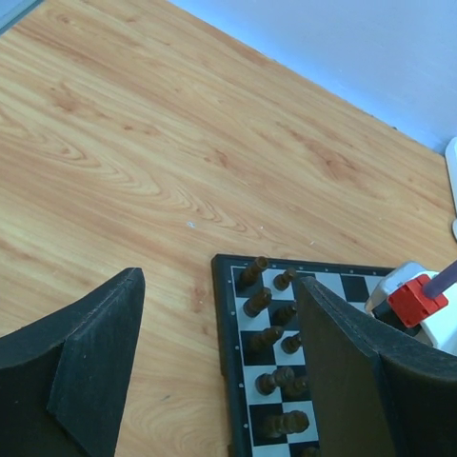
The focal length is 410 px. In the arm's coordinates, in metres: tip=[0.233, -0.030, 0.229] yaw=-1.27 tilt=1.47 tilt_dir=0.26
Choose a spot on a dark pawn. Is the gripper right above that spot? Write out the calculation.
Dark pawn: pixel (274, 380)
Spot straight below the gripper: (122, 401)
Error right in the image ≈ 0.111 m
Error up in the image ≈ 0.017 m
Image right, in the arm's axes = (cos(yaw), sin(yaw)) = (cos(-1.27), sin(-1.27)) = (0.296, -0.955)
Image up, in the arm's axes = (-sin(yaw), cos(yaw)) = (0.955, 0.296)
Move = error right × image right + error up × image up = 0.111 × (0.296, -0.955) + 0.017 × (0.955, 0.296) = (0.049, -0.101) m
Target = tip + move = (0.233, -0.030) + (0.049, -0.101) = (0.282, -0.131) m
Distance to move = √(0.049² + (-0.101)²) = 0.112 m
Lined up (within 0.02 m)? 0.112 ≥ 0.02, so no
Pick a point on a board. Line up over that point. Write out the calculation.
Board: pixel (349, 280)
Spot straight below the gripper: (122, 401)
Error right in the image ≈ 0.222 m
Error up in the image ≈ 0.139 m
Image right, in the arm's axes = (cos(yaw), sin(yaw)) = (cos(-1.27), sin(-1.27)) = (0.296, -0.955)
Image up, in the arm's axes = (-sin(yaw), cos(yaw)) = (0.955, 0.296)
Move = error right × image right + error up × image up = 0.222 × (0.296, -0.955) + 0.139 × (0.955, 0.296) = (0.198, -0.171) m
Target = tip + move = (0.233, -0.030) + (0.198, -0.171) = (0.431, -0.201) m
Distance to move = √(0.198² + (-0.171)²) = 0.262 m
Lined up already (within 0.02 m)? 0.262 ≥ 0.02, so no
